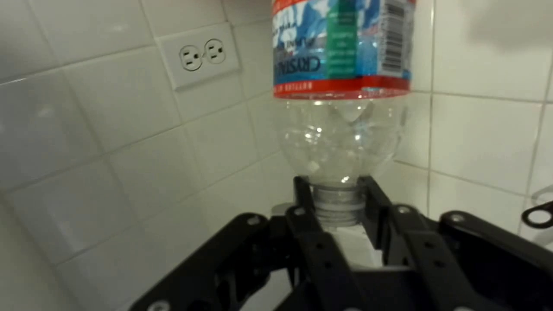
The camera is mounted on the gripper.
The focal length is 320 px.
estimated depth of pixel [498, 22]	30.3 centimeters
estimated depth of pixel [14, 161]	35.0 centimeters
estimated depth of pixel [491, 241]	10.5 centimeters
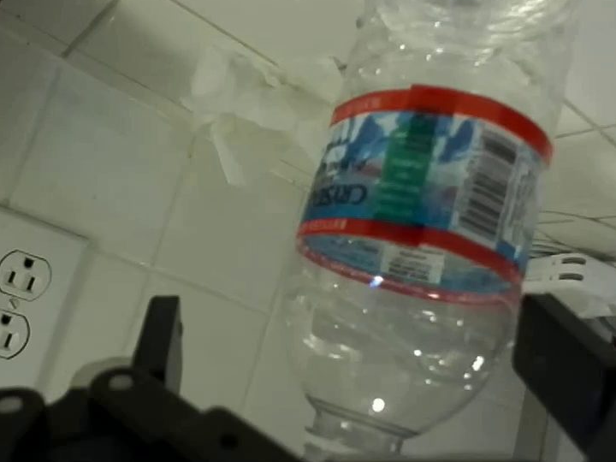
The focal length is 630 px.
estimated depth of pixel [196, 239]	46.8 centimeters
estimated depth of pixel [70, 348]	40.7 centimeters
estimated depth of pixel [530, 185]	16.5 centimeters
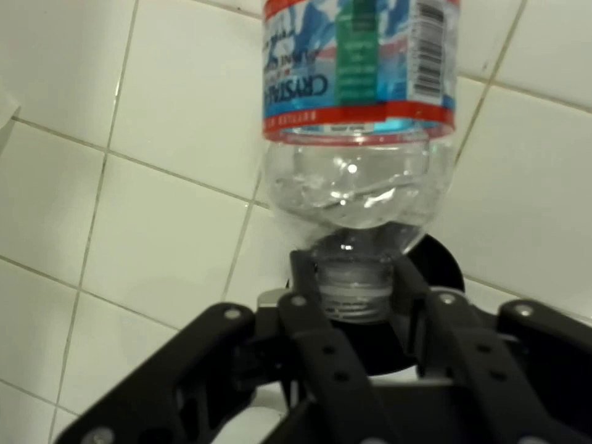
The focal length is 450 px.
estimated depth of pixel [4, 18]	30.6 centimeters
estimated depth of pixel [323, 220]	14.7 centimeters
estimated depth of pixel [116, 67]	29.7 centimeters
